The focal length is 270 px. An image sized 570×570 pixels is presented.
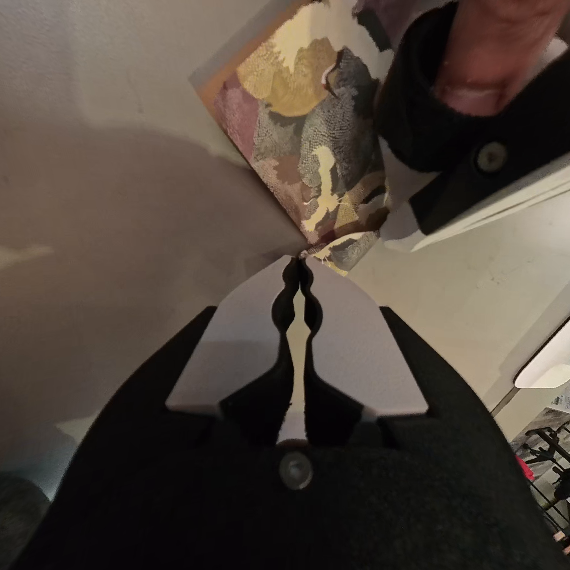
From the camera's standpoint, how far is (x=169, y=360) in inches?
2.99

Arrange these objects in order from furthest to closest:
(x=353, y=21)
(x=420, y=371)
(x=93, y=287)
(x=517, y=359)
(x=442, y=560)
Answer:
(x=517, y=359), (x=93, y=287), (x=353, y=21), (x=420, y=371), (x=442, y=560)

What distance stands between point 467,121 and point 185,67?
9.0cm

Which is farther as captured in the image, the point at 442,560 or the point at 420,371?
the point at 420,371

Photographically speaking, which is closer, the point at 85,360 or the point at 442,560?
the point at 442,560

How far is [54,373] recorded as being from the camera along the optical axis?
5.30 inches

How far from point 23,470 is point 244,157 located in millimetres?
206

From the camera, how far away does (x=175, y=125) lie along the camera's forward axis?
0.100 m

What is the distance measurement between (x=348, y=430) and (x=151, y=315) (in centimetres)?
10.7

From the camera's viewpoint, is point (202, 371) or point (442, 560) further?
point (202, 371)

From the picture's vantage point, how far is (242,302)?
0.096 m

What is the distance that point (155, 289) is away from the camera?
0.129 m

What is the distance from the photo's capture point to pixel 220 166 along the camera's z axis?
0.363 feet

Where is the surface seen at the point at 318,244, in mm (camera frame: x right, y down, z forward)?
(18, -22, 141)

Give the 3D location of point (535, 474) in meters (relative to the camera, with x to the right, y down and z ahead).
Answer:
(3.593, 2.705, 3.692)

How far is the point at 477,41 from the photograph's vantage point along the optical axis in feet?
0.188

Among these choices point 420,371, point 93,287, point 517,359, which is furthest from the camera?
point 517,359

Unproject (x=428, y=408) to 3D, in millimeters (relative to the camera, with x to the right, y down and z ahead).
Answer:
(34, 29, 62)

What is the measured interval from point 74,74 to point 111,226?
4.8cm

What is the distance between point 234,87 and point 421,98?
6.7 centimetres

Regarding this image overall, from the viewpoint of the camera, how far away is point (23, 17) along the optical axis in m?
0.078

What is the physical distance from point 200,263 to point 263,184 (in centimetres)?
4.6

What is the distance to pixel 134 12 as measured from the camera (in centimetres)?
8.3
